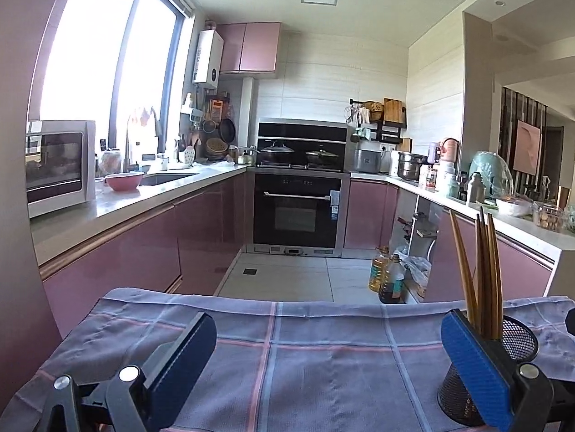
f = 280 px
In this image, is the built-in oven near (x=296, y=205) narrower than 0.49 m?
No.
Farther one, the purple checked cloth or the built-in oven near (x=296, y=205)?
built-in oven
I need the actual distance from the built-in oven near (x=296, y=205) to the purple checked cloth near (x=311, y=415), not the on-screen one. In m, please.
2.30
